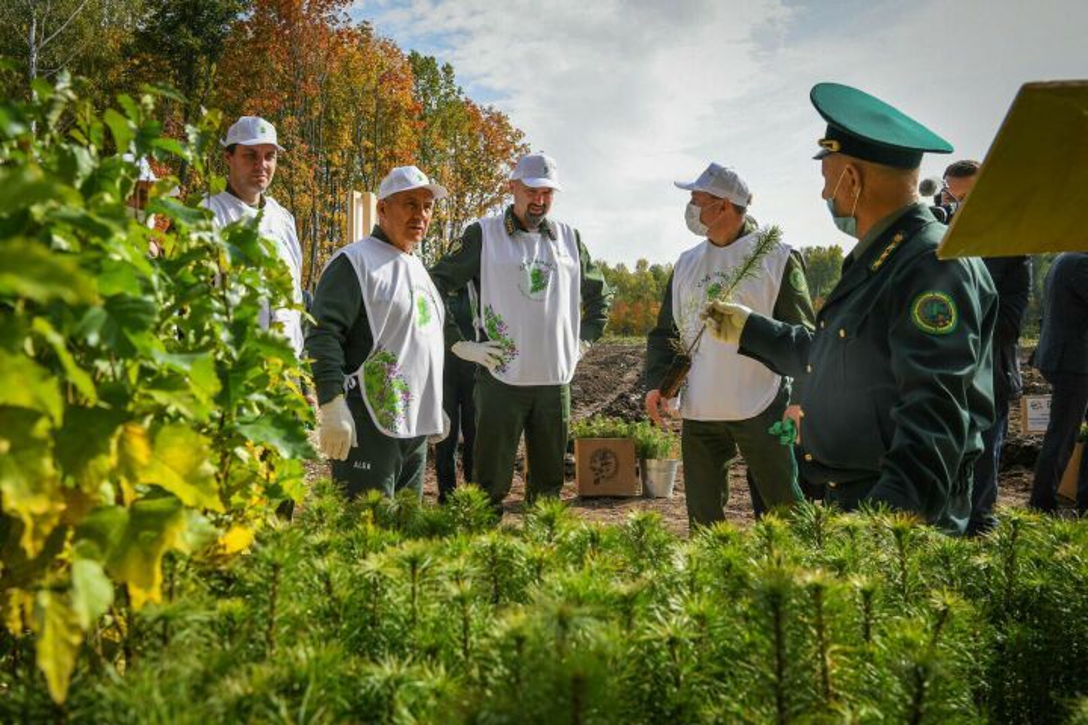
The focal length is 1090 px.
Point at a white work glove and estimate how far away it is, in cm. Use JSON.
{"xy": [336, 429], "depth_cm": 320.8}
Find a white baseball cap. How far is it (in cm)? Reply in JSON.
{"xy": [720, 185], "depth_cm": 375.0}
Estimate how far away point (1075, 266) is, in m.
4.476
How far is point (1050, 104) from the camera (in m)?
1.724
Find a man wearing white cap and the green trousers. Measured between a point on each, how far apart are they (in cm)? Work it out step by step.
Man wearing white cap: at (718, 369), depth ≈ 363.1 cm
Green trousers: at (721, 453), depth ≈ 373.8 cm
Gap in the image plane ≈ 29.2 cm
Depth gap = 373.8 - 363.1 = 10.7 cm
Straight-line distance = √(gap in the image plane² + depth gap²) = √(29.2² + 10.7²) = 31.1 cm
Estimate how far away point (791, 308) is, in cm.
371.9
